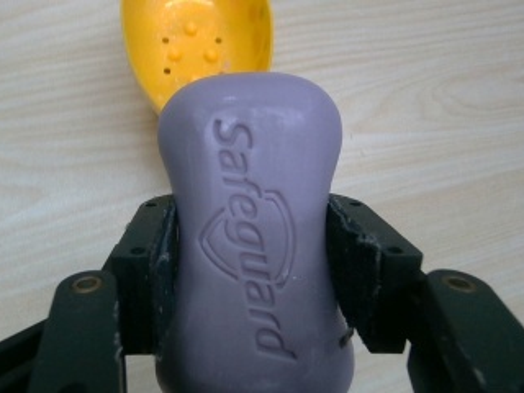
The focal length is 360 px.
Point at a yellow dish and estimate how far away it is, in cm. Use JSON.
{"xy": [194, 38], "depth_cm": 19.6}
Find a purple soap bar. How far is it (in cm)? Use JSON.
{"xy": [251, 125], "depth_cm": 8.2}
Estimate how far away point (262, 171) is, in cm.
8.2
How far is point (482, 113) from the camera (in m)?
0.270
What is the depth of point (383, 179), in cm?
24.0
